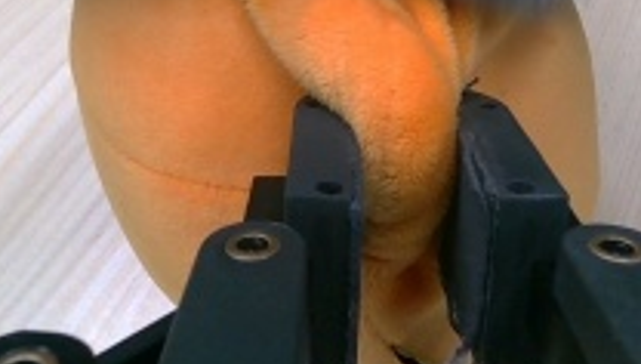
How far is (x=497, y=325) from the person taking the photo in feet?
0.266

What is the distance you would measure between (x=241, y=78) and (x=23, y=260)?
15.8cm

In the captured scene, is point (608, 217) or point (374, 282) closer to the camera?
point (374, 282)

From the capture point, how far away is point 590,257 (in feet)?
0.226

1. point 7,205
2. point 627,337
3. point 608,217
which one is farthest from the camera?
point 7,205

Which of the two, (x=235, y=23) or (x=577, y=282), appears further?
(x=235, y=23)

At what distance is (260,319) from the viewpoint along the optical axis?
0.202 feet

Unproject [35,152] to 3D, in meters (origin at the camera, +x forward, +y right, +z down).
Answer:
(0.248, -0.105, -0.011)

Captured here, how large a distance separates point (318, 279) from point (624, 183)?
0.526 ft

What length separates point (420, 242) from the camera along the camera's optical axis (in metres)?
0.095

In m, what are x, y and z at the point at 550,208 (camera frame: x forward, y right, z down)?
(0.075, 0.026, 0.003)

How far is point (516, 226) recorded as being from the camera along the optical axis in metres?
0.076

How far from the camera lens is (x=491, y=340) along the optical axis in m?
0.082

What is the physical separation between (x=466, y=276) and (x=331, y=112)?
0.091ft

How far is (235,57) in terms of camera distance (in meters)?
0.094

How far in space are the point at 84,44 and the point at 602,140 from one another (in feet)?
0.565

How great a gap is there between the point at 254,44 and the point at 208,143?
0.017m

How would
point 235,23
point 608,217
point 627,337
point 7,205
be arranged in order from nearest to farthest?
point 627,337
point 235,23
point 608,217
point 7,205

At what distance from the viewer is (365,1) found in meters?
0.085

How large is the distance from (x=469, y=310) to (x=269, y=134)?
37 millimetres

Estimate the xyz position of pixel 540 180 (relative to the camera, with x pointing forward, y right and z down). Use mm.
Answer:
(78, 26, 0)

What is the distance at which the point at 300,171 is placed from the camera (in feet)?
0.262
